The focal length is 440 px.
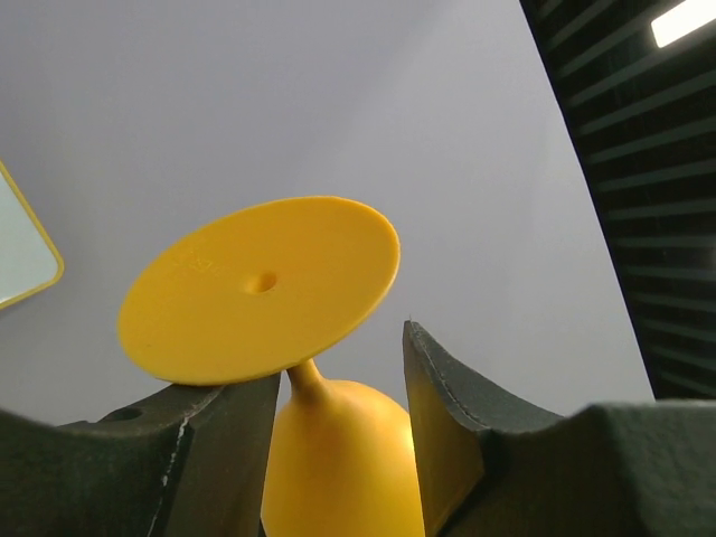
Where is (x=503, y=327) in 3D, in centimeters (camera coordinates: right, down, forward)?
(20.2, 7.6, 62.2)

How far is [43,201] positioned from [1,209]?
0.247ft

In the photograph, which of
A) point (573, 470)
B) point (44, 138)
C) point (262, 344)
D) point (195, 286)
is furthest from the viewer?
point (44, 138)

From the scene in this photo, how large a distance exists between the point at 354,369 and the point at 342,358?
2.2 cm

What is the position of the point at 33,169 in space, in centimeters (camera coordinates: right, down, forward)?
(-42.3, -13.4, 55.7)

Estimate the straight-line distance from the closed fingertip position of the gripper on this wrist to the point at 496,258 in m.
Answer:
0.51

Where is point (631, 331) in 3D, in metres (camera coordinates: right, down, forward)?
(0.400, 0.086, 0.645)

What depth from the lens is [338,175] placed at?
0.59m

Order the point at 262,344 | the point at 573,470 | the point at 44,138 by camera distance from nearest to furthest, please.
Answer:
the point at 573,470, the point at 262,344, the point at 44,138

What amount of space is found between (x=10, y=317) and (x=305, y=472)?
1.999ft

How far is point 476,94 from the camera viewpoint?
0.60 metres

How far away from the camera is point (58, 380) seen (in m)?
0.57

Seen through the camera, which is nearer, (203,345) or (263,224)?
(203,345)

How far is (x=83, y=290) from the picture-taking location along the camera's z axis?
0.57 meters

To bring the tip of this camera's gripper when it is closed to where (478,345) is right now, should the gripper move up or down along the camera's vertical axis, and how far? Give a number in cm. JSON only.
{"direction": "down", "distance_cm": 8.2}

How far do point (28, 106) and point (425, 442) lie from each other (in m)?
0.68

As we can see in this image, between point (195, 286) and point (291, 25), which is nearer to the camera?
point (195, 286)

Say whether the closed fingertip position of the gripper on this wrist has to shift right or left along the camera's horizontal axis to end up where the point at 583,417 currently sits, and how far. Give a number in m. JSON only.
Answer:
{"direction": "right", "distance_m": 0.025}

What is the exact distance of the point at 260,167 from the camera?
0.59 metres

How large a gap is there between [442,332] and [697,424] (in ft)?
1.94

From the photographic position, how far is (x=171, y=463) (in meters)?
0.06

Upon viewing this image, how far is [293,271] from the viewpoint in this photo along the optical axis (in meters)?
0.12

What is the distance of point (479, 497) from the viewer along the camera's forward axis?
2.37 inches

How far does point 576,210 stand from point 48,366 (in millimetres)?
749

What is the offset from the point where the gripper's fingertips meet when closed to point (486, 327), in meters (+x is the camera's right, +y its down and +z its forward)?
(0.182, 0.056, 0.470)

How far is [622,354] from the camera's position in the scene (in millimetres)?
645
